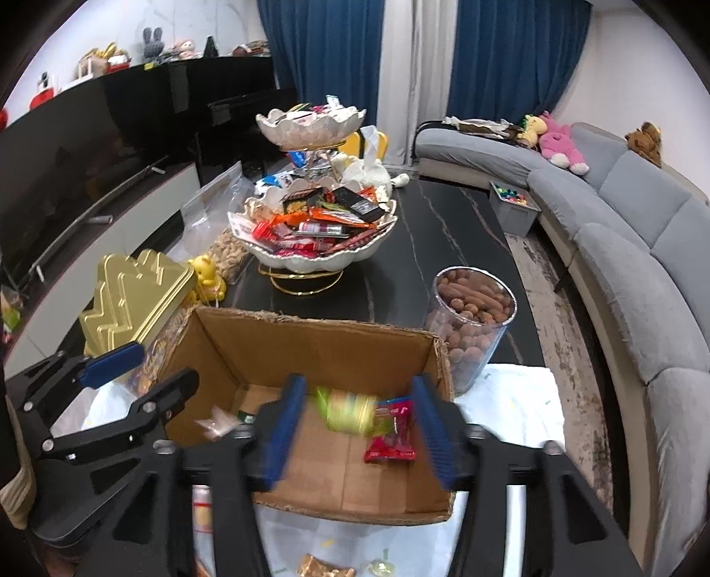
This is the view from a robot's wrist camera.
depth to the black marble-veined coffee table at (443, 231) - 62.7 cm
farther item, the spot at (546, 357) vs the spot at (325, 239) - the spot at (546, 357)
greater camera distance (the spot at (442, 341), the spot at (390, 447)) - the spot at (390, 447)
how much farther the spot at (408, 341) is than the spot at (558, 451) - 16.4 cm
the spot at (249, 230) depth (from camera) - 42.0 cm
